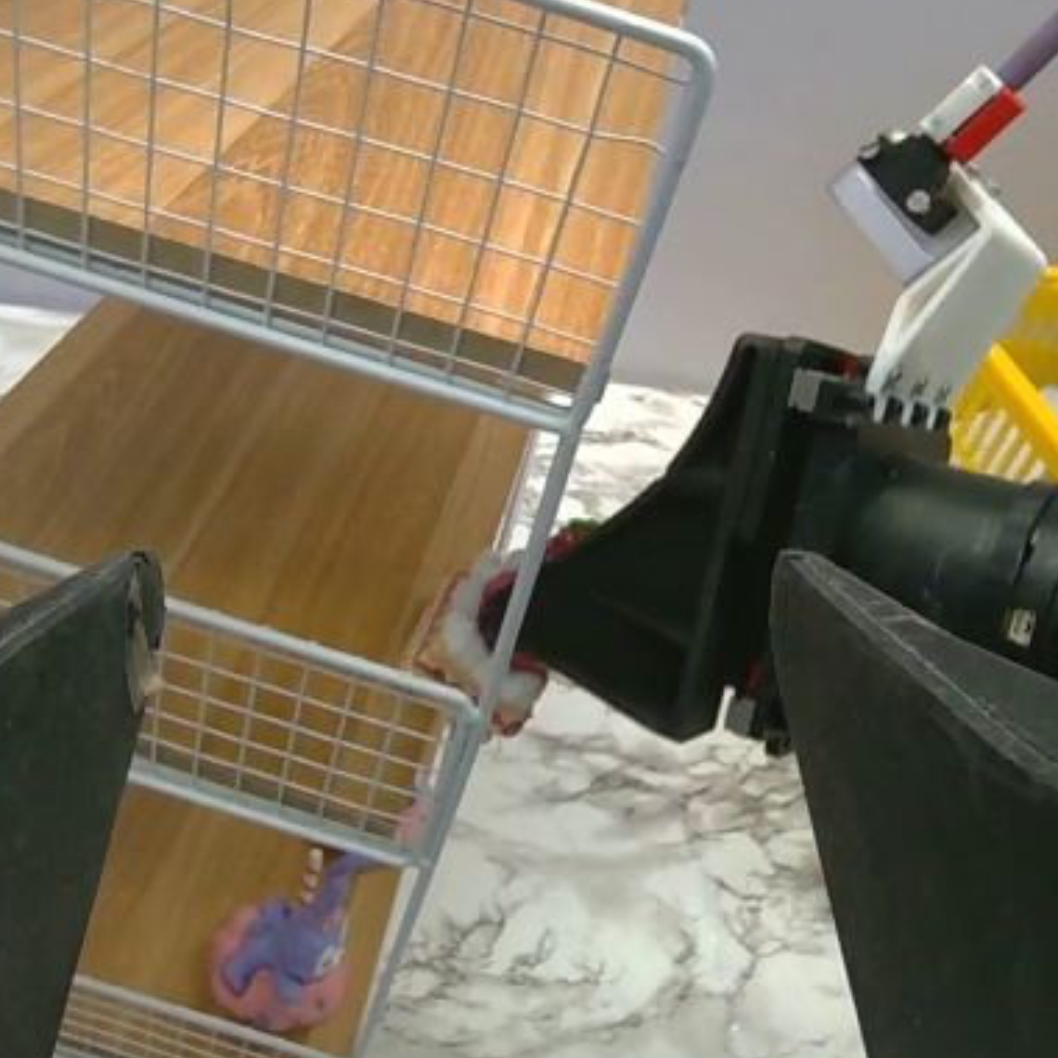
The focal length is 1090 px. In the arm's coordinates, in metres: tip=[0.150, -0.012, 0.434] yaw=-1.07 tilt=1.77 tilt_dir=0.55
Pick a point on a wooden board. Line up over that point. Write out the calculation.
Wooden board: pixel (238, 204)
Where the gripper would land: (446, 627)
Offset right in the picture ≈ -0.050 m
Offset up in the picture ≈ 0.105 m
Picture right, in the arm's axes = (cos(yaw), sin(yaw)) = (cos(-1.07), sin(-1.07)) = (0.480, -0.877)
Picture up, in the arm's axes = (-sin(yaw), cos(yaw)) = (0.877, 0.480)
Move = offset right * picture right + offset up * picture up = -0.050 * (0.480, -0.877) + 0.105 * (0.877, 0.480) = (0.068, 0.094) m
Target = tip + move = (0.150, -0.012) + (0.068, 0.094) = (0.218, 0.082) m
Distance to move = sqrt(0.068^2 + 0.094^2) = 0.116 m
Lined up before the move (within 0.02 m)? 0.116 >= 0.02, so no
